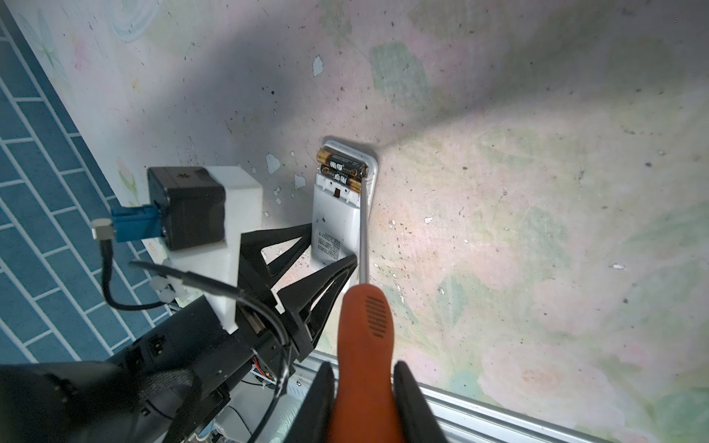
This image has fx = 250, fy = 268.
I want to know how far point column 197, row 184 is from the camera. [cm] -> Looks like 11.9 cm.
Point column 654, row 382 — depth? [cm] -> Depth: 16.4 cm.
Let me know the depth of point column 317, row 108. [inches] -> Depth: 8.0 in.
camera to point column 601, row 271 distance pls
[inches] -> Roughly 6.1 in.
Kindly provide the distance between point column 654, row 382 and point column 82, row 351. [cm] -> That's roughly 84.6 cm.
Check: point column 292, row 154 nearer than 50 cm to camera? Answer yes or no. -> Yes.
